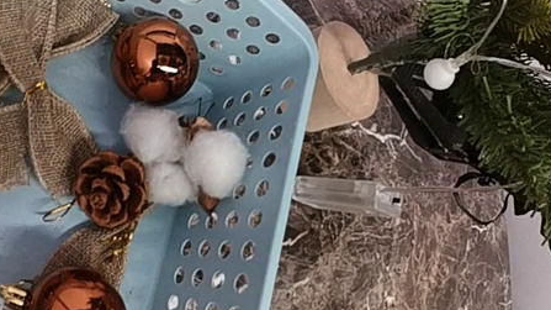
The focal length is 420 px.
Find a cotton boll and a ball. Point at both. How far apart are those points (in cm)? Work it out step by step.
Cotton boll: at (153, 134), depth ≈ 18.2 cm
Ball: at (155, 53), depth ≈ 19.6 cm
Difference in the image plane ≈ 4.0 cm
Depth difference = 19.6 − 18.2 = 1.4 cm
Straight-line distance = √(difference in the image plane² + depth difference²) = √(4.0² + 1.4²) = 4.2 cm
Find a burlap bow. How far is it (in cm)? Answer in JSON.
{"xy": [38, 27], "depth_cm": 16.6}
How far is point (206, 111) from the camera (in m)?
0.255
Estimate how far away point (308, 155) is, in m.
0.332
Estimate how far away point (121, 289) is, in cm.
19.5
